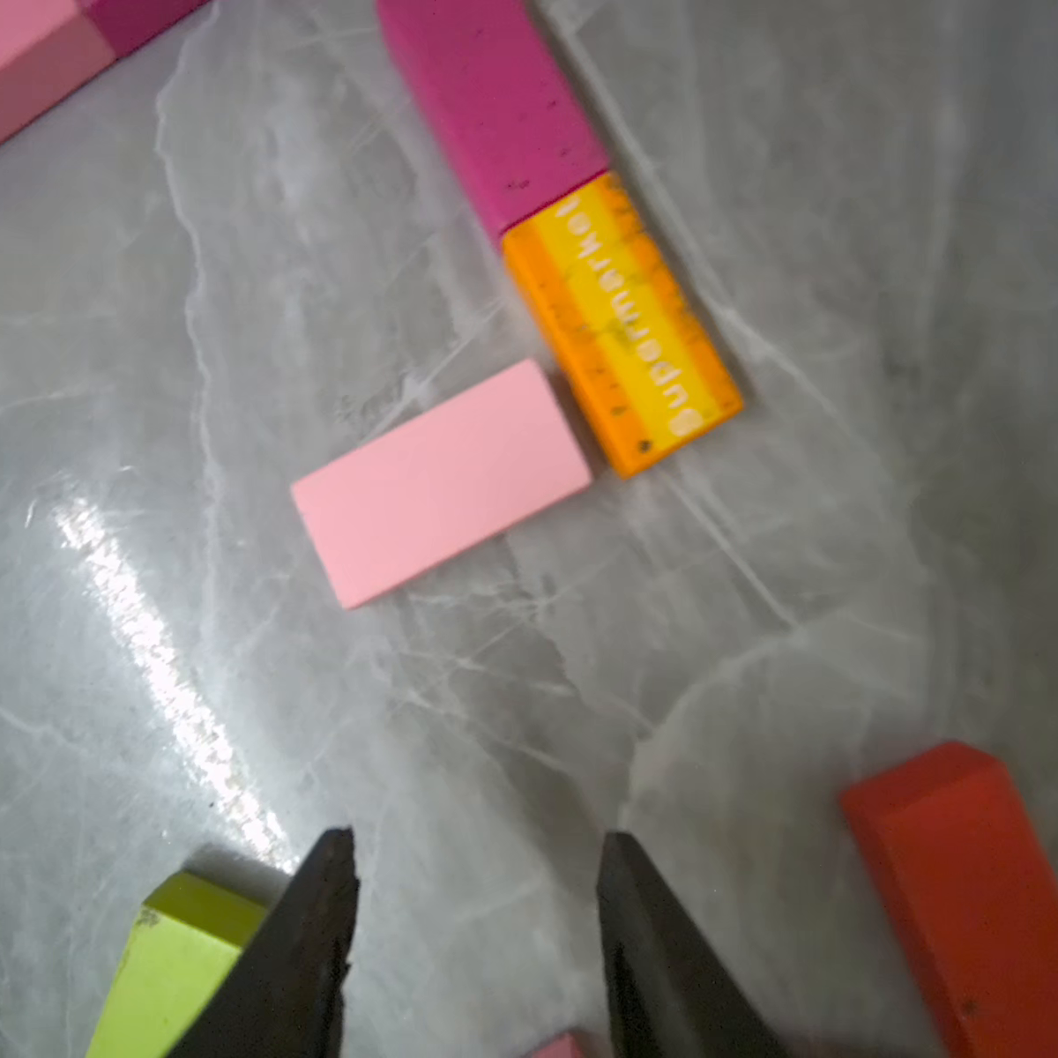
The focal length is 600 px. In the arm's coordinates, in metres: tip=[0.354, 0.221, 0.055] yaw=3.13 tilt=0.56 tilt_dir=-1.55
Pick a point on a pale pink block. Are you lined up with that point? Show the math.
Pale pink block: pixel (462, 472)
Spot straight below the gripper: (484, 778)
Gap right in the picture ≈ -0.006 m
Gap up in the picture ≈ 0.064 m
Picture right, in the arm's axes = (cos(yaw), sin(yaw)) = (cos(3.13), sin(3.13)) = (-1.000, 0.012)
Picture up, in the arm's axes = (-sin(yaw), cos(yaw)) = (-0.012, -1.000)
Move = gap right * picture right + gap up * picture up = -0.006 * (-1.000, 0.012) + 0.064 * (-0.012, -1.000) = (0.005, -0.064) m
Goal = tip + move = (0.354, 0.221) + (0.005, -0.064) = (0.359, 0.157) m
Distance to move = sqrt(0.005^2 + (-0.064)^2) = 0.064 m
Lined up (within 0.02 m)? 0.064 >= 0.02, so no
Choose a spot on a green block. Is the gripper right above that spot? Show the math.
Green block: pixel (192, 931)
Spot straight below the gripper: (484, 778)
Gap right in the picture ≈ -0.062 m
Gap up in the picture ≈ -0.027 m
Picture right, in the arm's axes = (cos(yaw), sin(yaw)) = (cos(3.13), sin(3.13)) = (-1.000, 0.012)
Picture up, in the arm's axes = (-sin(yaw), cos(yaw)) = (-0.012, -1.000)
Move = gap right * picture right + gap up * picture up = -0.062 * (-1.000, 0.012) + (-0.027) * (-0.012, -1.000) = (0.062, 0.026) m
Goal = tip + move = (0.354, 0.221) + (0.062, 0.026) = (0.416, 0.247) m
Distance to move = sqrt(0.062^2 + 0.026^2) = 0.067 m
Lined up (within 0.02 m)? 0.067 >= 0.02, so no
